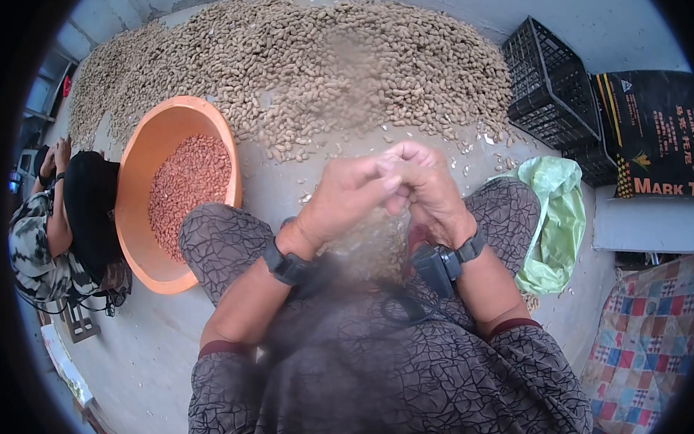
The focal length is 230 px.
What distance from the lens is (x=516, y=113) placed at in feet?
2.002

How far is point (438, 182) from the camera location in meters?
0.218

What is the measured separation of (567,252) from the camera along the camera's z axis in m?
0.469

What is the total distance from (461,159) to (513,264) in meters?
0.467

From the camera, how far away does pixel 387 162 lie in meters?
0.229

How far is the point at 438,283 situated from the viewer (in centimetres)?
34.6

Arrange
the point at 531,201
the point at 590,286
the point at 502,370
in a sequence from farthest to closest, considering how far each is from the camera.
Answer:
the point at 590,286 → the point at 531,201 → the point at 502,370

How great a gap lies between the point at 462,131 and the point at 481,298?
1.972ft

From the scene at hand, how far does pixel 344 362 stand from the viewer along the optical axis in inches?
9.06

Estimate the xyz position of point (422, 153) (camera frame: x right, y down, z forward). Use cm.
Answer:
(8.3, -7.1, 24.3)

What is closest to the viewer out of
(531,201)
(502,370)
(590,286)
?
(502,370)

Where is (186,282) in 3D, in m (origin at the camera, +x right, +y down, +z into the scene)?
(-0.357, 0.141, 0.413)

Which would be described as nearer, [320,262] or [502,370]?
[502,370]

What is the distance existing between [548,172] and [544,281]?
29.7cm

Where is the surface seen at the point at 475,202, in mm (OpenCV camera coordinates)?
(202, -23, 329)

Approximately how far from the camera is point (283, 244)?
0.753 ft

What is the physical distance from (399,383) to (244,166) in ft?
2.157

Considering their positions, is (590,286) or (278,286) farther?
(590,286)

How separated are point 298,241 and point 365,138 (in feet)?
1.670

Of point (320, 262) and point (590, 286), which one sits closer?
point (320, 262)

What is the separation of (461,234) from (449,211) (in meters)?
0.035

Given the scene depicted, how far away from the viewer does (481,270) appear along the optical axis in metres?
0.259

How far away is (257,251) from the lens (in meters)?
0.289
